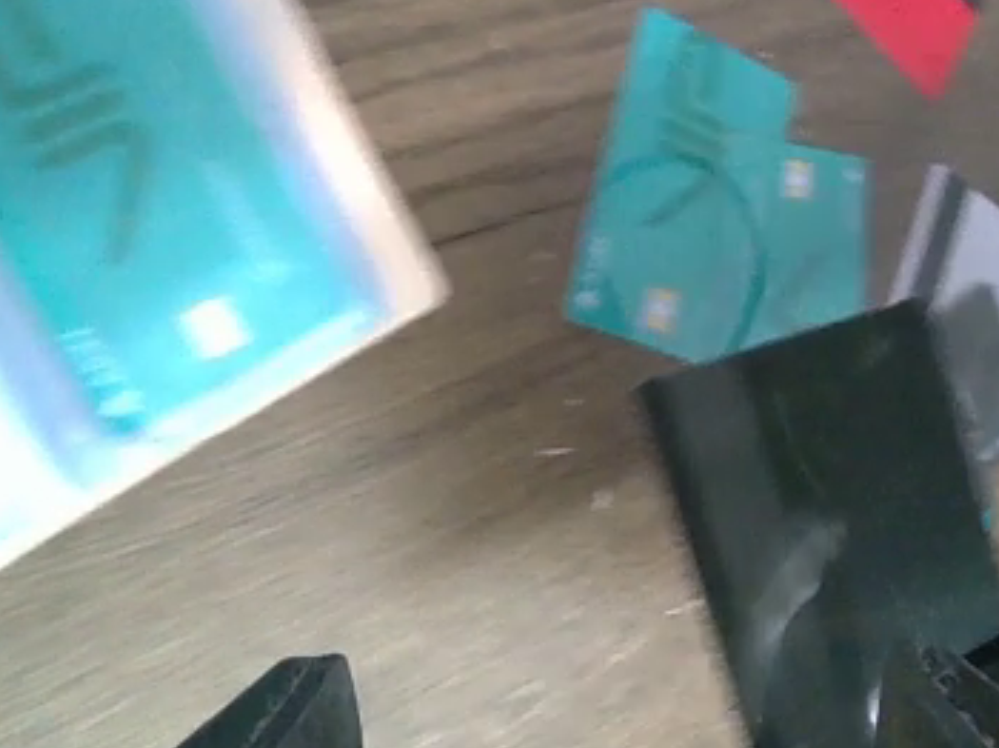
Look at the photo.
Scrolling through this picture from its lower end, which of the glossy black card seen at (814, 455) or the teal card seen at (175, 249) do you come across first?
The glossy black card.
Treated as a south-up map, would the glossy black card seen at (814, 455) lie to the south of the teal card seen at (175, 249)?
No.
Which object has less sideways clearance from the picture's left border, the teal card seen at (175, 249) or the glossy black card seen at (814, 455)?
The teal card.
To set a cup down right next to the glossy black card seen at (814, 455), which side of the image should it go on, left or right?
Right.
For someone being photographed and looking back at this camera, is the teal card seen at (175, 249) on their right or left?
Right.
